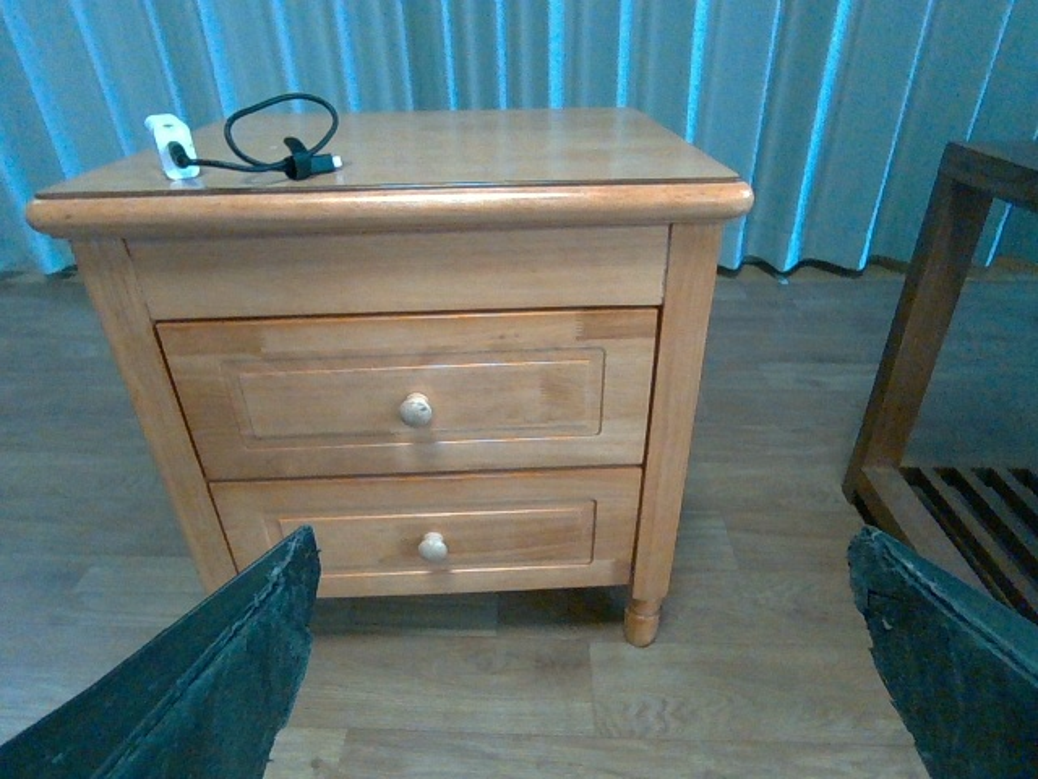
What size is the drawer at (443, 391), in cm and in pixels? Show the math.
Real span ≈ 36.8 cm
Edge pixels: (180, 402), (648, 384)
Span in pixels = √((648 - 180)² + (402 - 384)²) = 468 px
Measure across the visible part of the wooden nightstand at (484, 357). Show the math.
Real span ≈ 45.1 cm
Edge pixels: (96, 306), (698, 386)
Span in pixels = √((698 - 96)² + (386 - 306)²) = 607 px
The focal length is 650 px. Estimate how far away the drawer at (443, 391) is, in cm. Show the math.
Distance from the camera = focal length · real span / span in pixels = 650 · 36.8 / 468 = 51.1 cm
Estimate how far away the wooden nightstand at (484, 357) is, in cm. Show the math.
Distance from the camera = focal length · real span / span in pixels = 650 · 45.1 / 607 = 48.3 cm
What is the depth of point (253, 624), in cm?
7.8
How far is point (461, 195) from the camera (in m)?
0.422
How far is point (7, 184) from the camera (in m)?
1.603
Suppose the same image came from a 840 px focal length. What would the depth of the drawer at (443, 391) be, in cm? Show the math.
Distance from the camera = focal length · real span / span in pixels = 840 · 36.8 / 468 = 66.1 cm
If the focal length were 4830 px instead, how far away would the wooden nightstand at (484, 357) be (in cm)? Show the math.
Distance from the camera = focal length · real span / span in pixels = 4830 · 45.1 / 607 = 358.9 cm
